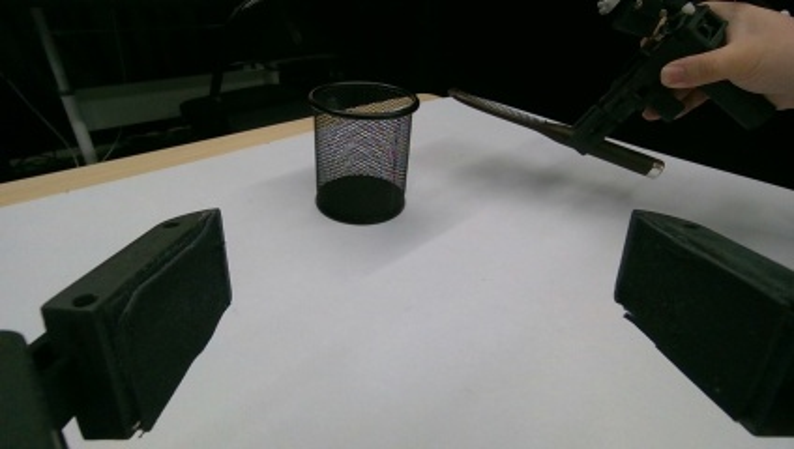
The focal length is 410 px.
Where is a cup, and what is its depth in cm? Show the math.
Position in the image: (349, 199)
Edge pixels: (364, 81), (364, 223)
Size in pixels = 223 - 81 = 142 px
True size ~ 12.8 cm
Distance = focal length * true size / size in pixels = 410 * 12.8 / 142 = 37.0 cm
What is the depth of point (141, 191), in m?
0.374
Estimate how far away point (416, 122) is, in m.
0.578
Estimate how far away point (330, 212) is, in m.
0.355
